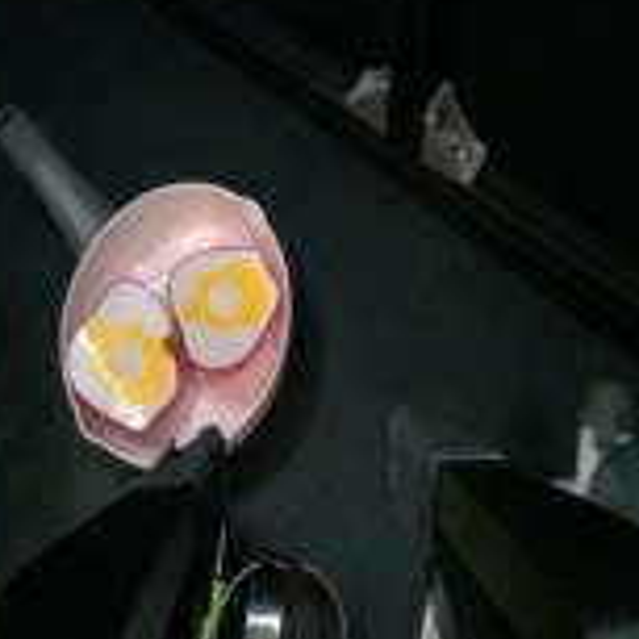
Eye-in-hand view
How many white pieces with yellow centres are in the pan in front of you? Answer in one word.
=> Two
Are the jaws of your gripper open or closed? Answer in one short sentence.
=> The jaws of my gripper are open.
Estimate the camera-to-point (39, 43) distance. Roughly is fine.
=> around 41 centimetres
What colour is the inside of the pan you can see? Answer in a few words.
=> Light pink
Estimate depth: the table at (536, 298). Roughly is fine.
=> around 32 centimetres
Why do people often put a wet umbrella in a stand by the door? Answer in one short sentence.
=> It keeps the dripping water from getting all over the floor.
